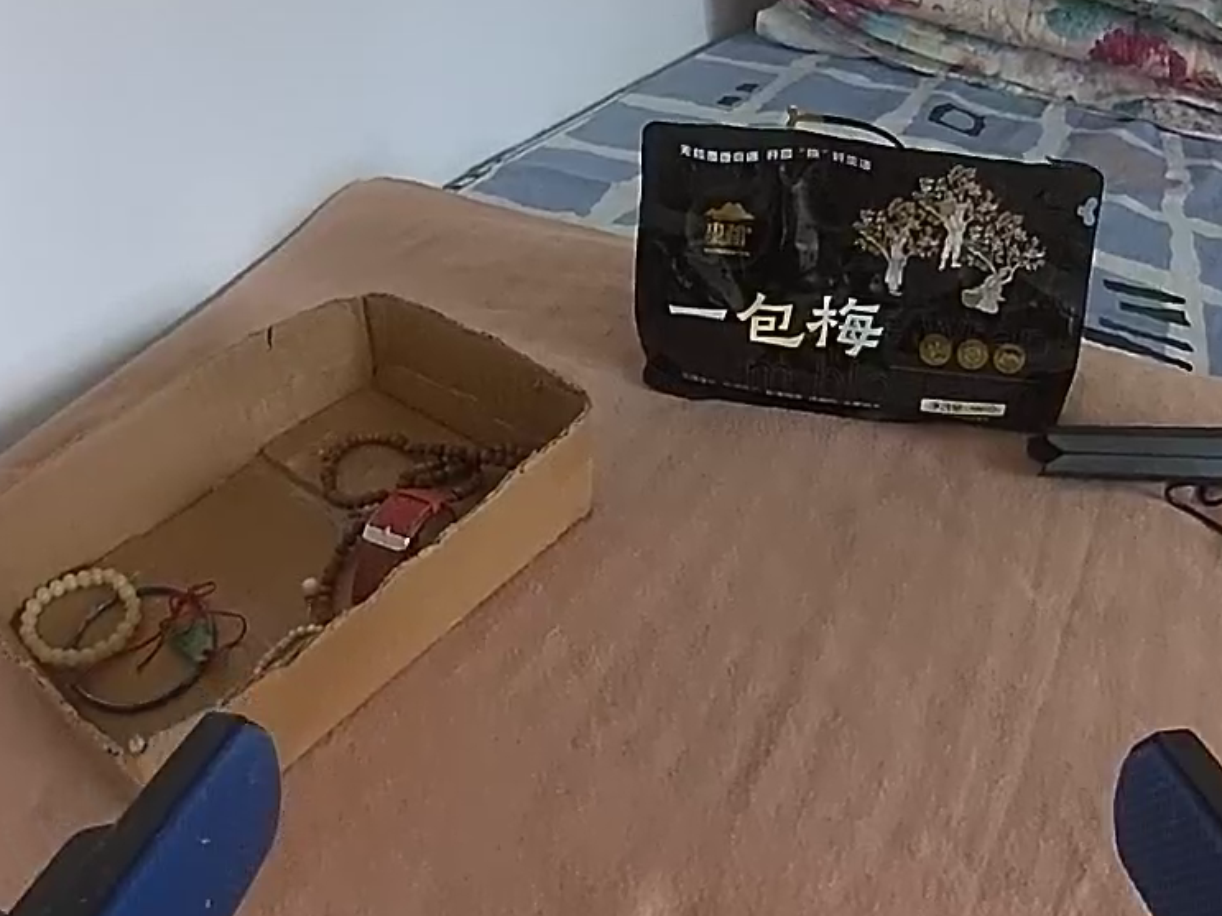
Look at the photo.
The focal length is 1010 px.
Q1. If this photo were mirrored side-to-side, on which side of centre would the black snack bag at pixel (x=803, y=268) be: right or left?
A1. left

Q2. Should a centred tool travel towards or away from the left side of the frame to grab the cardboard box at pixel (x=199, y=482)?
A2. towards

